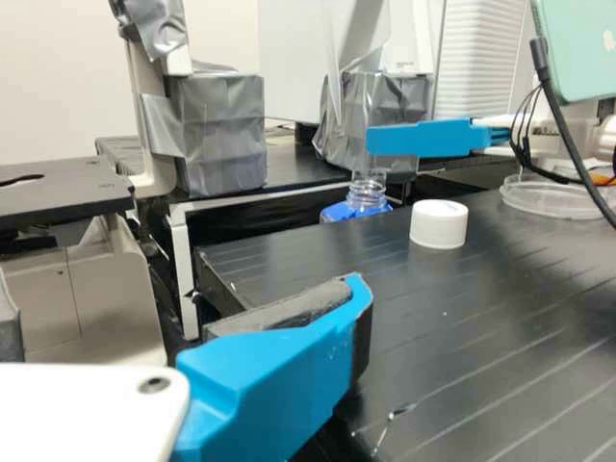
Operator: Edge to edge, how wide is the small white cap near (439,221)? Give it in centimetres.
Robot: Approx. 3.7 centimetres
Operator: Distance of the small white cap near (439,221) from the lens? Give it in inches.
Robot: Approx. 11.3 inches
